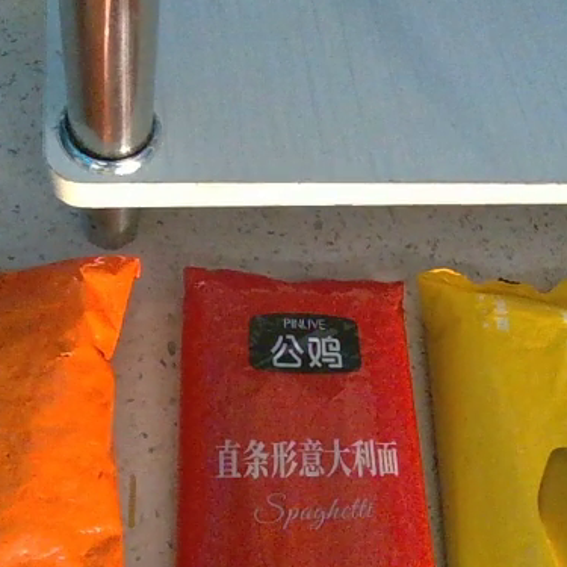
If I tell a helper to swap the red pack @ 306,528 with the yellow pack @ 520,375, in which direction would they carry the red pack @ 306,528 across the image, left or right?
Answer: Right
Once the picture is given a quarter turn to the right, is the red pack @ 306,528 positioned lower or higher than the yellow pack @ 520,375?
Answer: Higher
